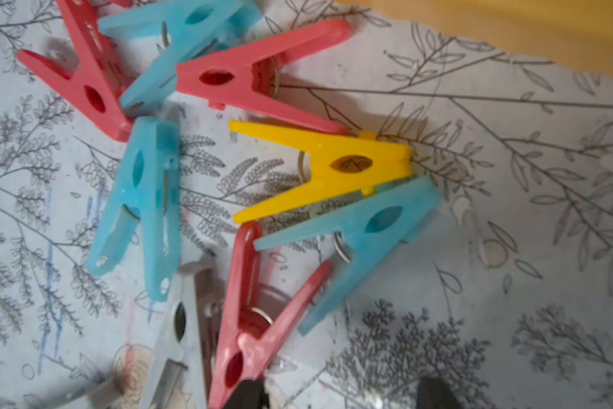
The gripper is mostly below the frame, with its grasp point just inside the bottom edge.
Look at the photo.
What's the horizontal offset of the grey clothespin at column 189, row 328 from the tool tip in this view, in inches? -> Probably 1.9 in to the left.
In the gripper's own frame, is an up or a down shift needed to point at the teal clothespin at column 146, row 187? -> The gripper should go up.
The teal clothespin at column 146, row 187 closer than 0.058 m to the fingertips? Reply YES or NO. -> NO
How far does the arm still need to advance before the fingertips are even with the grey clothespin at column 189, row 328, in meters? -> I'd say 0.030 m.
